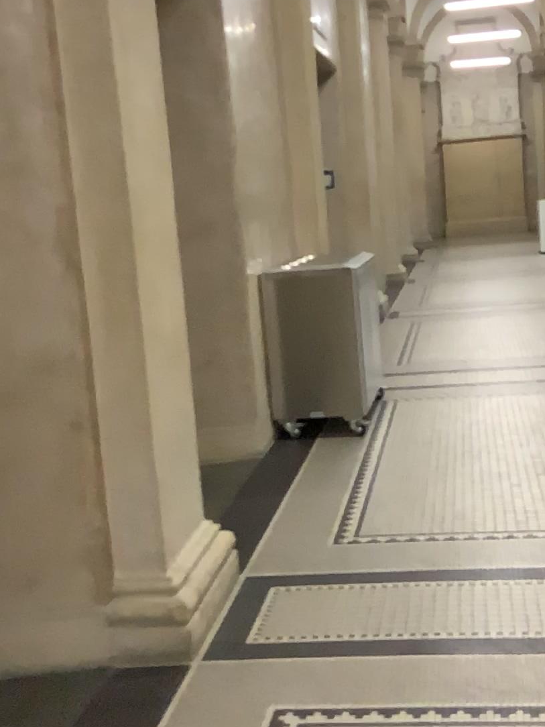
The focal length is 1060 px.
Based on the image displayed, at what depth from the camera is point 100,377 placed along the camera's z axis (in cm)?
341

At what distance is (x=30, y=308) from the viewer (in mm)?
3315

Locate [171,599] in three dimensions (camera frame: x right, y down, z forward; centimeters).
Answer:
(-33, 78, 357)

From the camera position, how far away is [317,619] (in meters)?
3.66

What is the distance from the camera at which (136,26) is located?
3362 millimetres

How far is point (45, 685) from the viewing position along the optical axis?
3362 millimetres

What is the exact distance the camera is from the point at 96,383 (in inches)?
134

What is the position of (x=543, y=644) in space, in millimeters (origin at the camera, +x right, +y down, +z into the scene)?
(840, 871, 3273)

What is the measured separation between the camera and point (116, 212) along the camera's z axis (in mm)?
3349

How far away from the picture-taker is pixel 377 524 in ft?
15.0

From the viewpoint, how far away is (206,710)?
10.1 feet
